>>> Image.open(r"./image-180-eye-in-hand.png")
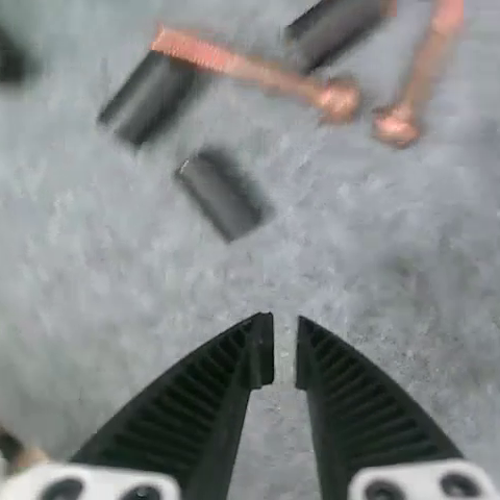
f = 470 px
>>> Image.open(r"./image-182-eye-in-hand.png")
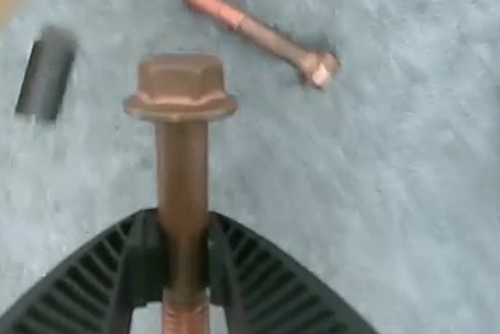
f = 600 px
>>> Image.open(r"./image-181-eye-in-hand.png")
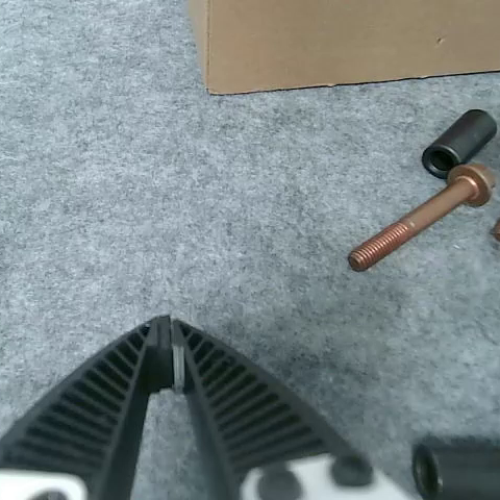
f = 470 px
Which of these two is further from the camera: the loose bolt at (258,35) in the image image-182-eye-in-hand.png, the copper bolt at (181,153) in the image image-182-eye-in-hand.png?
The loose bolt
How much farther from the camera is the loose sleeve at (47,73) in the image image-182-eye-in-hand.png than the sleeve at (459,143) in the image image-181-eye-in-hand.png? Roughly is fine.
45 millimetres
